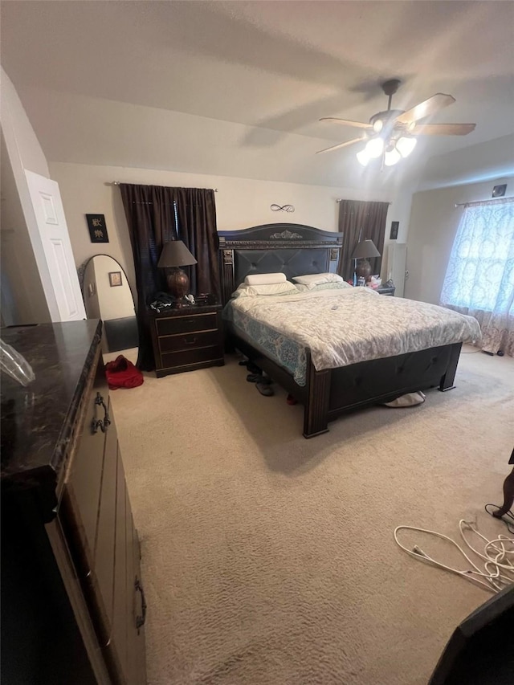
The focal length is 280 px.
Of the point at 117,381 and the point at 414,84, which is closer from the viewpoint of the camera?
the point at 414,84

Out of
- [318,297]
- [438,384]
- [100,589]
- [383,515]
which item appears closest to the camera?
[100,589]

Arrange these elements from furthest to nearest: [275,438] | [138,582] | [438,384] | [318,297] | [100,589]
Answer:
[318,297] → [438,384] → [275,438] → [138,582] → [100,589]

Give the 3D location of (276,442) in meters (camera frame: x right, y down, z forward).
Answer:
(0.14, 0.73, 2.07)

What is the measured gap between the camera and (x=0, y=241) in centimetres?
160

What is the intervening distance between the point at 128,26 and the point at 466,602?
3.27 metres

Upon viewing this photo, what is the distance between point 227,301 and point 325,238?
1695 mm

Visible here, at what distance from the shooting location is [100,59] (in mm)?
1808

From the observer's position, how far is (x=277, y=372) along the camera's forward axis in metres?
2.47

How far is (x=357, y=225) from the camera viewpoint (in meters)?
4.30

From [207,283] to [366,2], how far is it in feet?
8.49

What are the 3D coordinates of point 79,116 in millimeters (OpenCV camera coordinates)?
(-1491, -1900, 2381)

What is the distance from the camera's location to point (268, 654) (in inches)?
40.9

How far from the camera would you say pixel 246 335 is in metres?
3.05

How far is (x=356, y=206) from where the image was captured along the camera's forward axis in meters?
4.21

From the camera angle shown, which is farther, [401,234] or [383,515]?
[401,234]

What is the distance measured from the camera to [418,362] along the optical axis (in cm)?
245

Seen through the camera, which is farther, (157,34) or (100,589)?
(157,34)

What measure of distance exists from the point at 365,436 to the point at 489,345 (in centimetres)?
281

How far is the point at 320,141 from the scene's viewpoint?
3133 mm

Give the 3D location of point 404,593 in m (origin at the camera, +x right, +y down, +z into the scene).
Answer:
(0.63, 1.07, 1.21)

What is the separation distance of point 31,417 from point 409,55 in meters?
2.74

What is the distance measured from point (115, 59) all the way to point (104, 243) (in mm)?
1682
